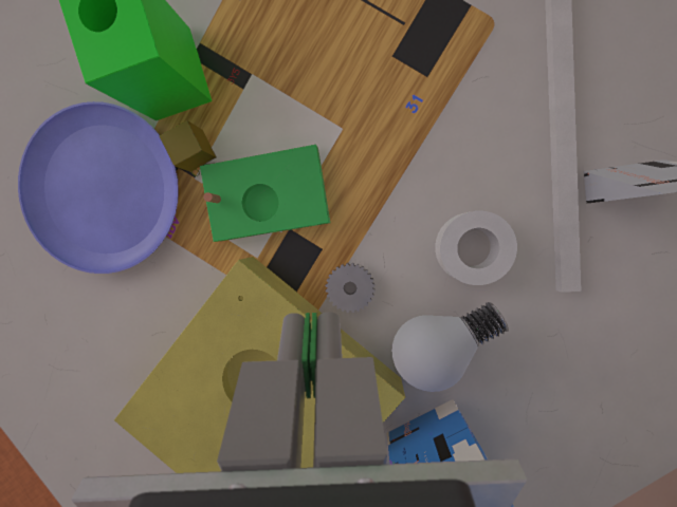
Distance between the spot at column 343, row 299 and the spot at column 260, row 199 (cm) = 11
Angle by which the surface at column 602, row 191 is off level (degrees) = 90
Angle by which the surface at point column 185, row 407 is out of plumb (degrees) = 90
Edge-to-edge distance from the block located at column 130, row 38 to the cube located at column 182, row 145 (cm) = 2
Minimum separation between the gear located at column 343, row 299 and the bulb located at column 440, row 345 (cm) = 3
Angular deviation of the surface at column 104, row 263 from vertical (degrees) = 67
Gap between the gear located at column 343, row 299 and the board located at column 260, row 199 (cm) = 4
